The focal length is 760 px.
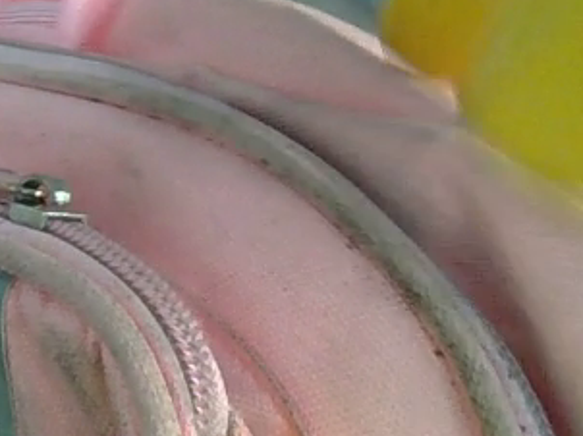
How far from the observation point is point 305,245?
0.397ft

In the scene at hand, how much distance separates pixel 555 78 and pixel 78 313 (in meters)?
0.06

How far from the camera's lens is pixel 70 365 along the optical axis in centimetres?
9.5

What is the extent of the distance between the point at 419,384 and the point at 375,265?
2.0 cm

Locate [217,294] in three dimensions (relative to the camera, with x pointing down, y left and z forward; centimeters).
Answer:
(1.2, 1.1, 11.6)

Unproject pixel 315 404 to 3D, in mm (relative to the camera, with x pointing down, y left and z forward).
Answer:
(26, -3, 106)

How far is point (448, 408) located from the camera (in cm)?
10.7

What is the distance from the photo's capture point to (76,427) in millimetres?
95

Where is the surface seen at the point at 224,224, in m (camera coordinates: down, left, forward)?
(0.001, 0.011, 0.124)

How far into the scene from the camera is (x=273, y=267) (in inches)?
4.67

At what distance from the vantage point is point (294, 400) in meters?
0.11

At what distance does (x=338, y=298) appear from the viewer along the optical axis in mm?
115

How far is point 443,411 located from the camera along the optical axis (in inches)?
4.20

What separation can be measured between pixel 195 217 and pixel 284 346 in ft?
0.09

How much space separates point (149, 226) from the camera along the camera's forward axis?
0.13 metres
